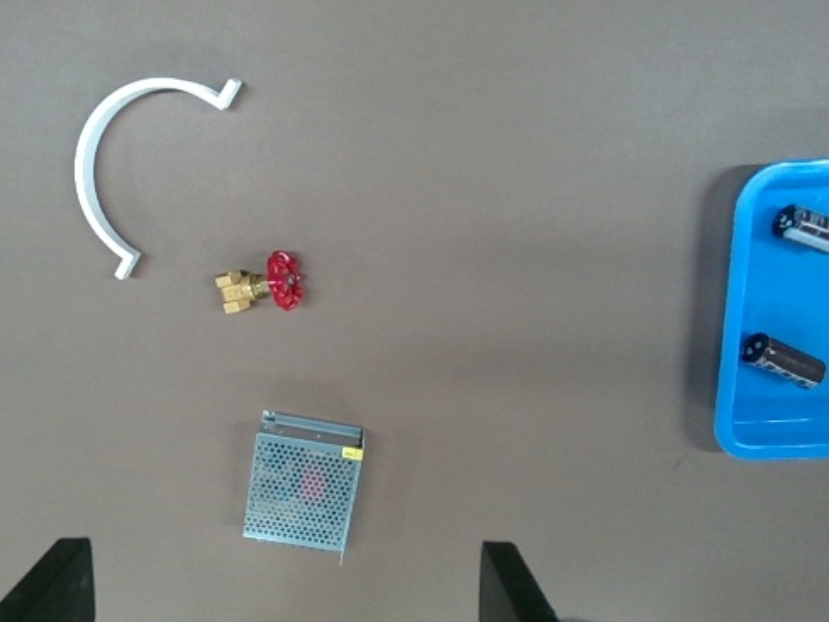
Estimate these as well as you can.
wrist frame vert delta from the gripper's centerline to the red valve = 2.4 in up.
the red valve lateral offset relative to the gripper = 1.0 in left.
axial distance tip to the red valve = 15.8 in.
